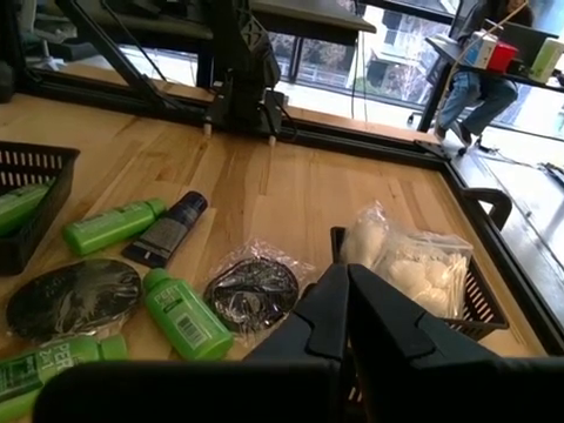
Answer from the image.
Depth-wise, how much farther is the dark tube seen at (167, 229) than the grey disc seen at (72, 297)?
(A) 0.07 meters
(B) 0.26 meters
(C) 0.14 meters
(A) 0.07 meters
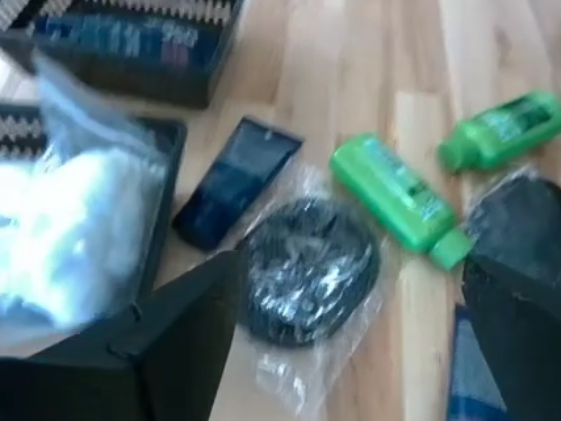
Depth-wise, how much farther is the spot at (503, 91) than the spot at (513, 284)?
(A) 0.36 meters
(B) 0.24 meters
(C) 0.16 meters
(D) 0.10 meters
(B) 0.24 meters
